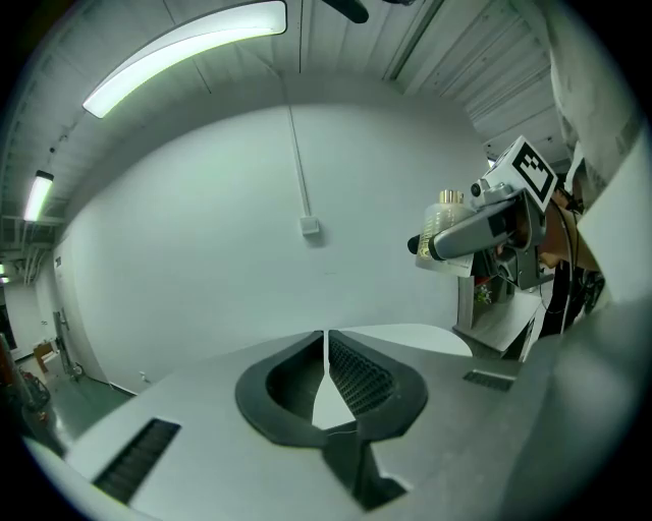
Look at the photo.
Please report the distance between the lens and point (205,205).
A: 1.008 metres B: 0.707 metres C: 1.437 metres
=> B
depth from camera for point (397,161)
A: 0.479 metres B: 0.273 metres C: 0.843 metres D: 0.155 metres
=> C
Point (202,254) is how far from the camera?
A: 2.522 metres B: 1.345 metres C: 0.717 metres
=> C
